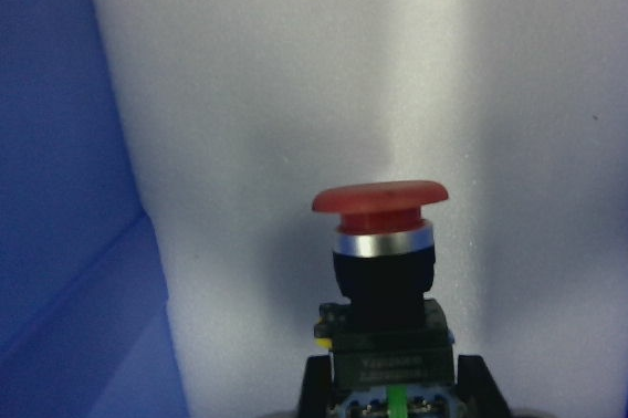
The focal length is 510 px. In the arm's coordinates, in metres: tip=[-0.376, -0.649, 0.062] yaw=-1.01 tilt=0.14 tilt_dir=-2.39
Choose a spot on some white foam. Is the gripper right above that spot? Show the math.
White foam: pixel (285, 68)
Going straight down, the gripper lands at: (393, 385)
Error right in the picture ≈ -0.031 m
Error up in the picture ≈ 0.097 m
Picture right, in the arm's axes = (cos(yaw), sin(yaw)) = (cos(-1.01), sin(-1.01)) = (0.532, -0.847)
Picture up, in the arm's axes = (-sin(yaw), cos(yaw)) = (0.847, 0.532)
Move = error right * picture right + error up * picture up = -0.031 * (0.532, -0.847) + 0.097 * (0.847, 0.532) = (0.066, 0.078) m
New position = tip + move = (-0.376, -0.649) + (0.066, 0.078) = (-0.310, -0.571) m
Distance to move = sqrt(0.066^2 + 0.078^2) = 0.102 m
Lined up (within 0.02 m)? 0.102 >= 0.02, so no
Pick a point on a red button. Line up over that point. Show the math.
Red button: pixel (384, 206)
Going straight down, the gripper lands at: (393, 385)
Error right in the picture ≈ -0.003 m
Error up in the picture ≈ 0.060 m
Picture right, in the arm's axes = (cos(yaw), sin(yaw)) = (cos(-1.01), sin(-1.01)) = (0.532, -0.847)
Picture up, in the arm's axes = (-sin(yaw), cos(yaw)) = (0.847, 0.532)
Move = error right * picture right + error up * picture up = -0.003 * (0.532, -0.847) + 0.060 * (0.847, 0.532) = (0.049, 0.034) m
New position = tip + move = (-0.376, -0.649) + (0.049, 0.034) = (-0.327, -0.615) m
Distance to move = sqrt(0.049^2 + 0.034^2) = 0.060 m
Already lined up (within 0.02 m)? 0.060 >= 0.02, so no
